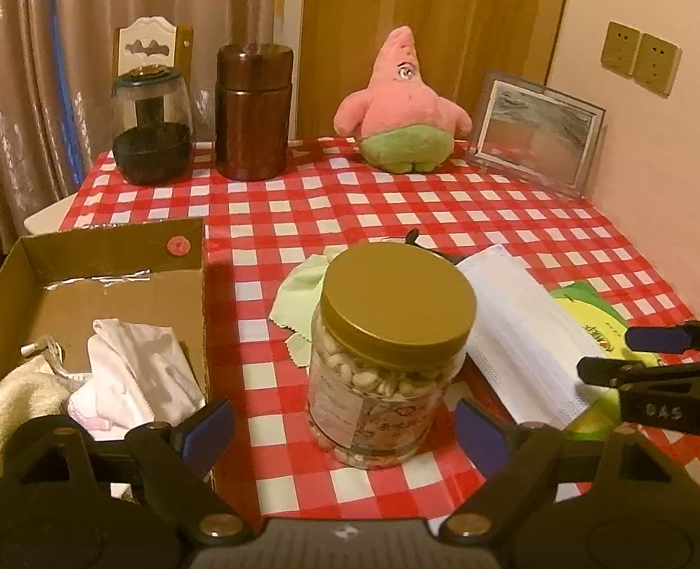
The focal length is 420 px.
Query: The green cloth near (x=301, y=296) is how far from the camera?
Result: Approximately 42.7 cm.
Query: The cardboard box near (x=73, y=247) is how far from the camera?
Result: Approximately 38.1 cm.
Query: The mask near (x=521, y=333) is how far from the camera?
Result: Approximately 32.0 cm.
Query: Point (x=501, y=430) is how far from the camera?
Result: Approximately 10.2 cm.
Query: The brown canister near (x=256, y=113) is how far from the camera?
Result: Approximately 55.2 cm.
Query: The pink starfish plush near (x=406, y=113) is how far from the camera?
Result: Approximately 59.6 cm.
